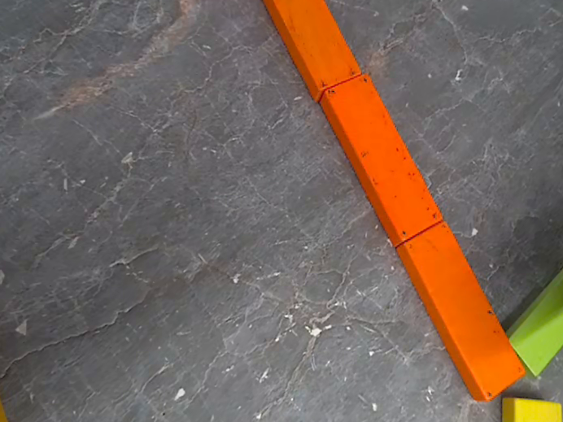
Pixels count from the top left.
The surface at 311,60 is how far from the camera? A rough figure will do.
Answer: 31 cm
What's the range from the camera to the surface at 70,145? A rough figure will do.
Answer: 28 cm
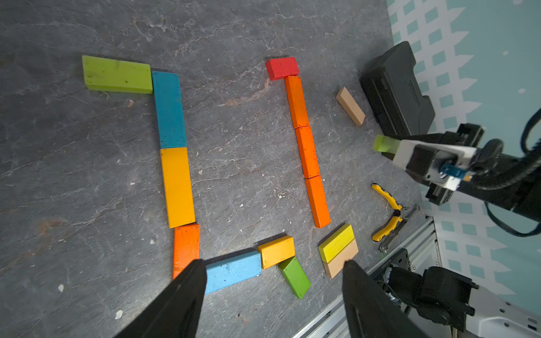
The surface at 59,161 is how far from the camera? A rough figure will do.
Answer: 19 cm
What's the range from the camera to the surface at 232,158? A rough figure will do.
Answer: 29 cm
